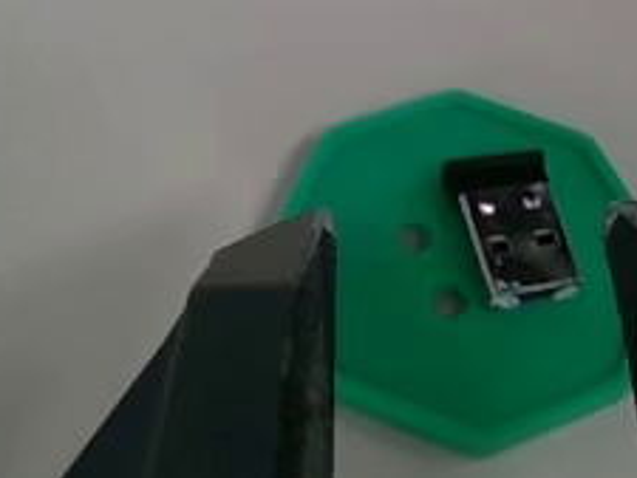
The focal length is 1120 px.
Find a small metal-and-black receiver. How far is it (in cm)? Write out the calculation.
Pixel: (508, 230)
Edge pixels: (470, 240), (556, 213)
Span in the image = √((556 - 470)² + (240 - 213)²) = 90 px
Actual span ≈ 1.2 cm
Distance = focal length · actual span / span in the image = 1120 · 1.2 / 90 = 14.9 cm
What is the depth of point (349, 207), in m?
0.15
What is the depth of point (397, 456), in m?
0.13
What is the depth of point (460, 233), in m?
0.14
